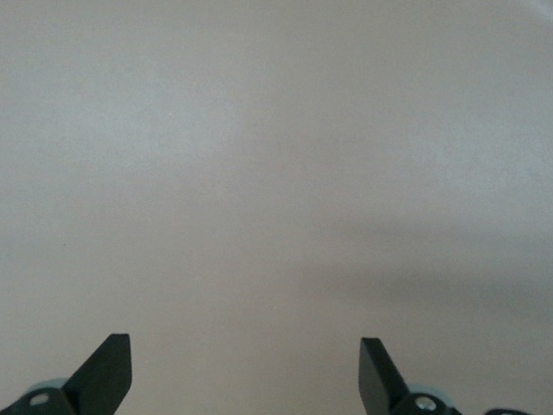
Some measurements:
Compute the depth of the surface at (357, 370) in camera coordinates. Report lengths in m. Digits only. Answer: 0.640
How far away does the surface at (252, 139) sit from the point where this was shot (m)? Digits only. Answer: 0.608
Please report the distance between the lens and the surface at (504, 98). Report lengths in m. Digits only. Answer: 0.607
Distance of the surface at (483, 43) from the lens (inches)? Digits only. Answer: 23.6
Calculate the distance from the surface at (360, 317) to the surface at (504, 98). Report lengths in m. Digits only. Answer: 0.409
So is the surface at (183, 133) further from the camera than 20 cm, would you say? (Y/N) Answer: Y
